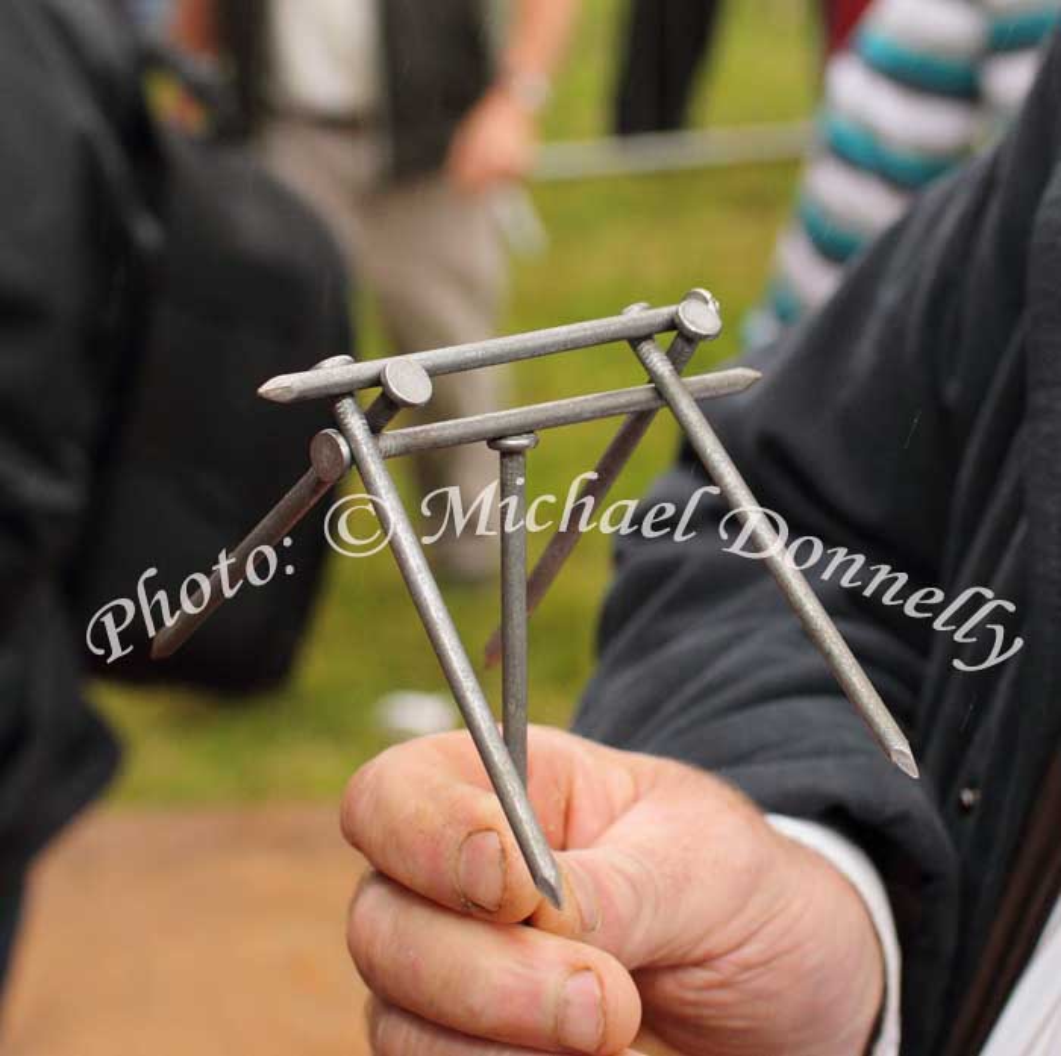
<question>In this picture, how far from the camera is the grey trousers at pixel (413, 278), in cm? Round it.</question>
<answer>The grey trousers at pixel (413, 278) sits about 460 cm away.</answer>
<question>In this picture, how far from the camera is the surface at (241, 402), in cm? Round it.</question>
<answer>The surface at (241, 402) sits about 347 cm away.</answer>
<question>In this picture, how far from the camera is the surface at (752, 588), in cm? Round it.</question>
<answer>The surface at (752, 588) sits about 234 cm away.</answer>
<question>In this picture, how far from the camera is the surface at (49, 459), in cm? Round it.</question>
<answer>The surface at (49, 459) sits about 359 cm away.</answer>
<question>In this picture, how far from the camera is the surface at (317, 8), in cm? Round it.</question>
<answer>The surface at (317, 8) sits about 493 cm away.</answer>
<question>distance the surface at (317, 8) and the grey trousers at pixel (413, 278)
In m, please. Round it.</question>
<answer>About 0.70 m, straight-line.</answer>
